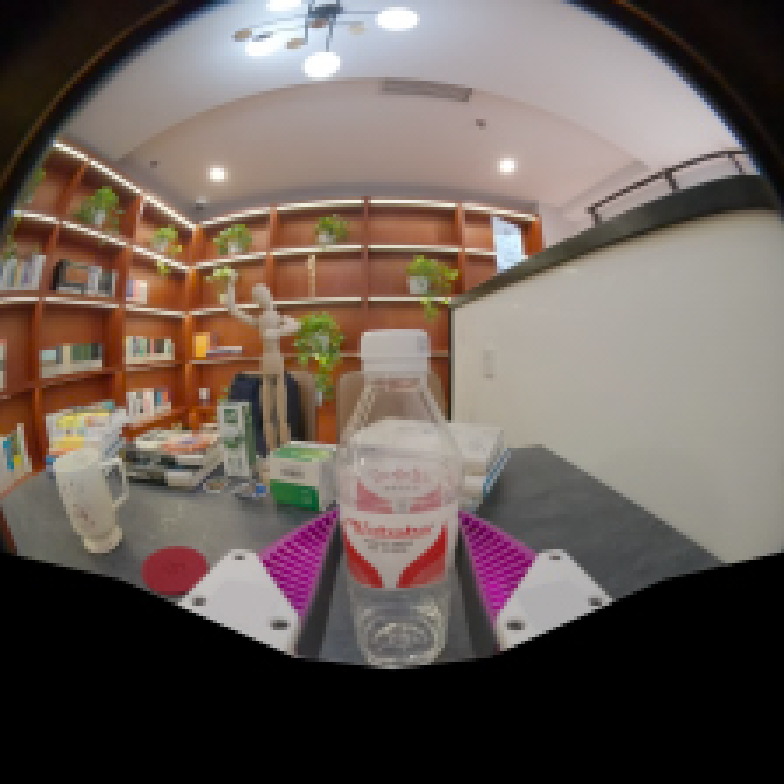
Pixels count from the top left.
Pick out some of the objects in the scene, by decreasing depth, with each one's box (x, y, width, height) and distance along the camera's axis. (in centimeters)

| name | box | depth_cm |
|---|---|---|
| green potted plant | [406, 256, 52, 66] | 222.6 |
| book | [192, 332, 25, 28] | 220.9 |
| green potted plant | [294, 312, 49, 87] | 215.8 |
| green potted plant | [206, 266, 32, 38] | 214.7 |
| green potted plant | [315, 214, 35, 31] | 211.6 |
| green potted plant | [214, 224, 38, 32] | 205.0 |
| green potted plant | [150, 224, 32, 32] | 164.0 |
| chair | [242, 371, 76, 70] | 108.9 |
| chair | [336, 371, 112, 63] | 105.9 |
| green white box | [217, 402, 39, 78] | 46.2 |
| wooden mannequin figure | [228, 280, 73, 172] | 44.5 |
| green white box | [270, 441, 66, 70] | 38.3 |
| red round coaster | [144, 546, 66, 49] | 20.7 |

